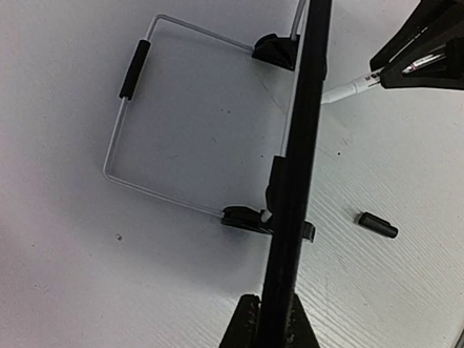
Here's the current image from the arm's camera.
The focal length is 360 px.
Question: If the cap seen at (376, 223) were slid straight up to the top edge of the photo, would it still be in the left half?
Answer: no

Question: If we cropped this photo down to only its right half, would the part of the whiteboard seen at (308, 131) still be in it?
Answer: yes

Question: Which way, right or left, should the robot turn its wrist to bring the whiteboard seen at (308, 131) to the middle of the picture?
Answer: right

